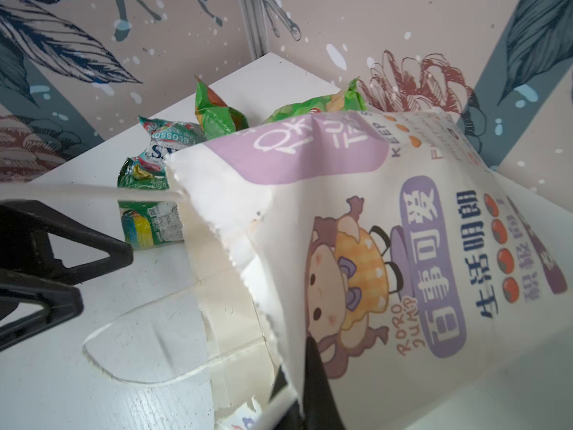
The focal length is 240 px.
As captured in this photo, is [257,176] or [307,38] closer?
[257,176]

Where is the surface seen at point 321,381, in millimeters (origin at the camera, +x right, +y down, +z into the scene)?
(10, 46, 71)

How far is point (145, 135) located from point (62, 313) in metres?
0.484

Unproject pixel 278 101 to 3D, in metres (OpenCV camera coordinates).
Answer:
(-0.015, -0.236, 0.533)

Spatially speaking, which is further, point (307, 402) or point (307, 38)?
point (307, 38)

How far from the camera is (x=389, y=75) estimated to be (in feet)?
1.435

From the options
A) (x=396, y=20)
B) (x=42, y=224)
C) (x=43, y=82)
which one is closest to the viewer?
(x=42, y=224)

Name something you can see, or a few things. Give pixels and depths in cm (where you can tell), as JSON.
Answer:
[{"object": "teal shiny packet", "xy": [161, 144], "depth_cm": 39.0}, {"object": "white paper carrier bag", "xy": [387, 260]}]

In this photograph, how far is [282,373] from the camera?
73 mm

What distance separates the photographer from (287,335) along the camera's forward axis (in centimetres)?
6.7

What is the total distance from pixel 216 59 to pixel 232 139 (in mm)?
658

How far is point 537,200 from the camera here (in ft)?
1.067

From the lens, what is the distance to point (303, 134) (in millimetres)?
108

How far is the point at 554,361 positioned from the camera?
0.767ft

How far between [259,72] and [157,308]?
53.8 centimetres

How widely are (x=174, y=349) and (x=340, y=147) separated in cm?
30.2

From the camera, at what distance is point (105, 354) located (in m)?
0.309

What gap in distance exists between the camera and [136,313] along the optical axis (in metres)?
0.330
